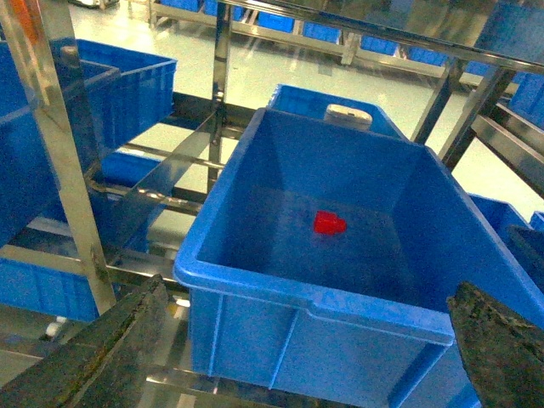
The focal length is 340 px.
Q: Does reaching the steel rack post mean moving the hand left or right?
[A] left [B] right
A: [A]
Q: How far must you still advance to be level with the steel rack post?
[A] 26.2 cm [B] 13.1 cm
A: [A]
